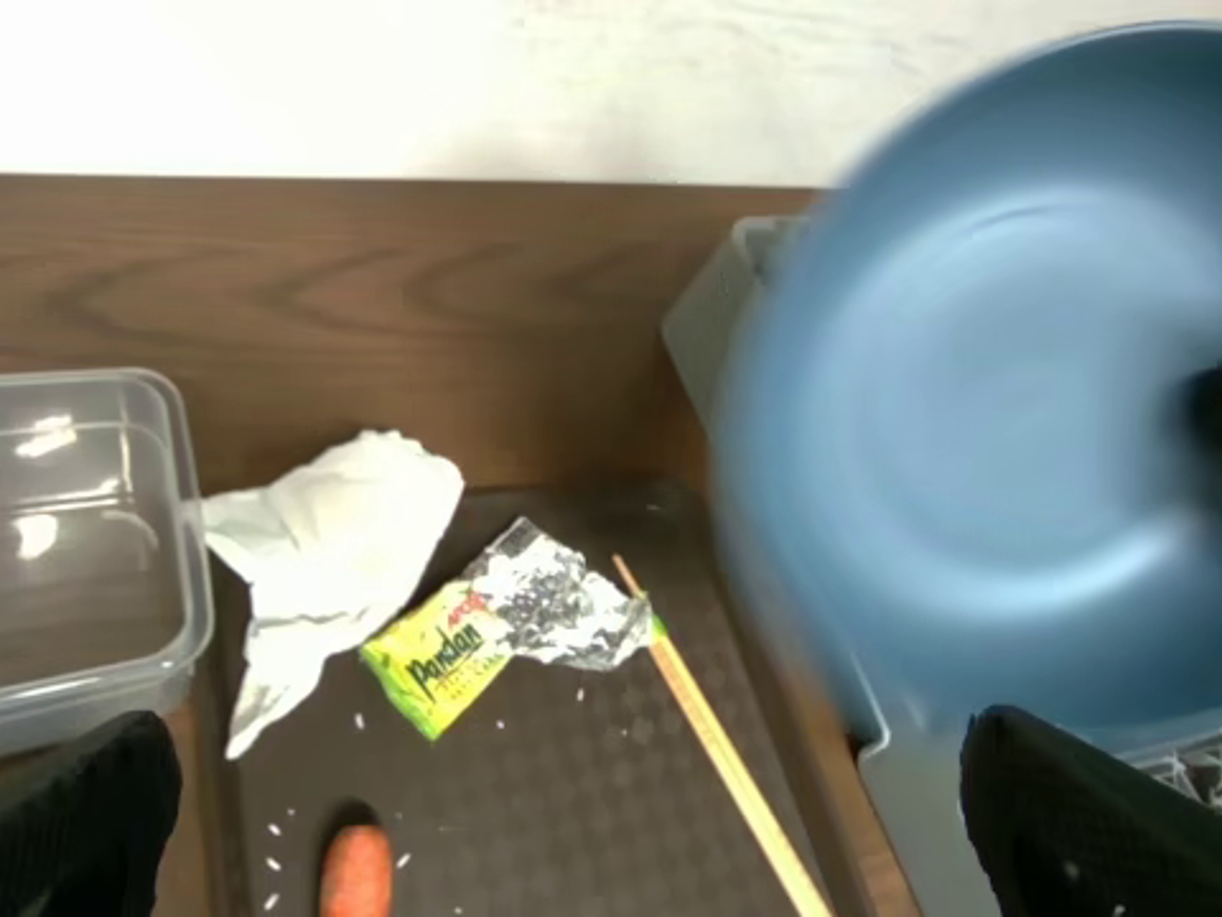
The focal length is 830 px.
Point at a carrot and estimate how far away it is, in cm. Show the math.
Pixel: (357, 869)
Endpoints: (324, 871), (390, 871)
Size in pixels = 390 - 324 = 66 px
True size ≈ 2.7 cm
Distance = focal length * true size / size in pixels = 830 * 2.7 / 66 = 34.0 cm
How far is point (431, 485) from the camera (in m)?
0.440
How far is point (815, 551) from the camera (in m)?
0.233
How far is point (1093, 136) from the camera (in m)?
0.210
